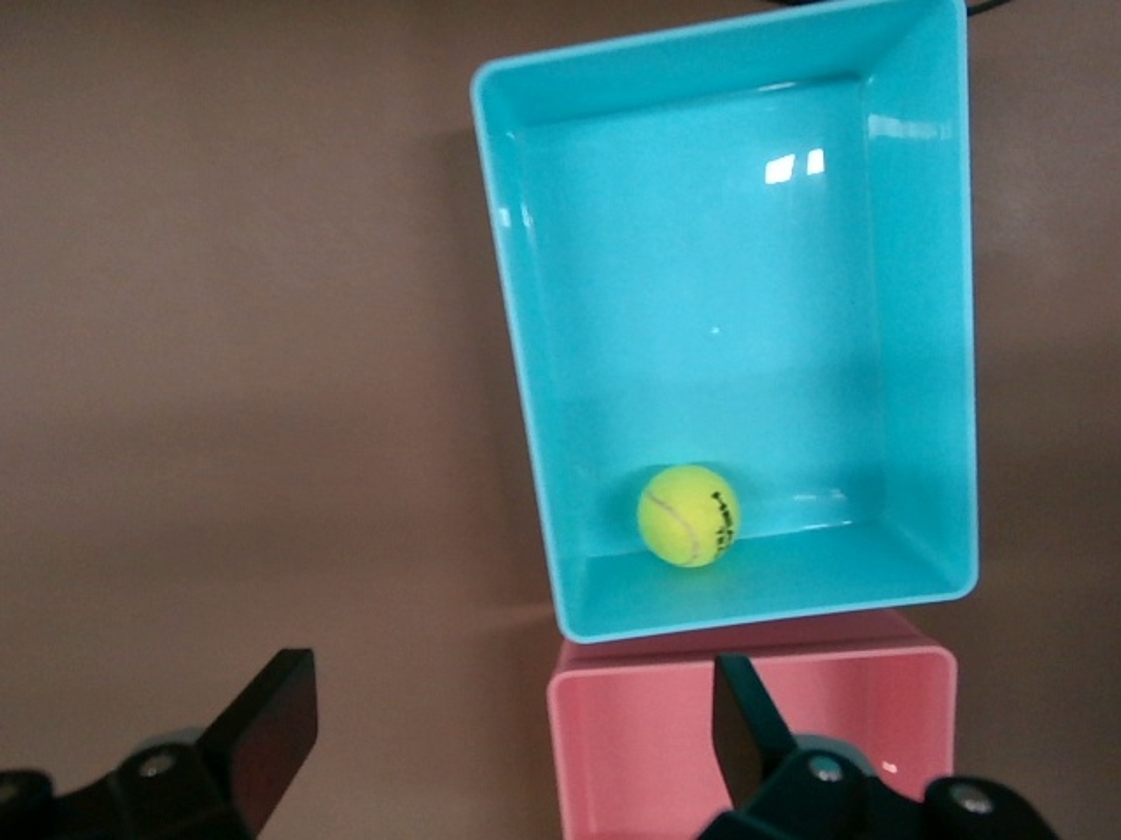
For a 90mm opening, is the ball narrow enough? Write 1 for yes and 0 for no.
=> 1
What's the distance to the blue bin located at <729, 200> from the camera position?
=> 433mm, roughly.
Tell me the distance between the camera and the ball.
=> 422mm or so.
